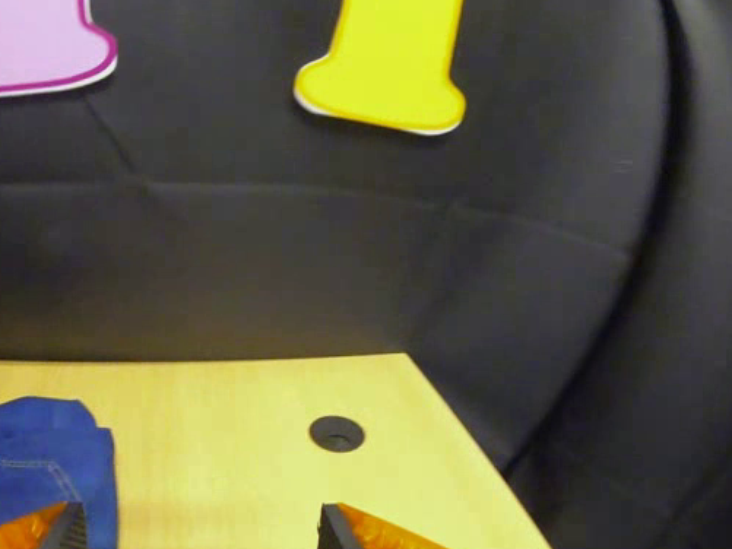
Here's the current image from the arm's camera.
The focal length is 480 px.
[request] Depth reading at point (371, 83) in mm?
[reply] around 372 mm
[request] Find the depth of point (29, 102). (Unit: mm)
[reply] around 258 mm
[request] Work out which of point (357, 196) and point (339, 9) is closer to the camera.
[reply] point (339, 9)
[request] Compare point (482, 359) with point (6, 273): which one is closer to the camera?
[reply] point (6, 273)
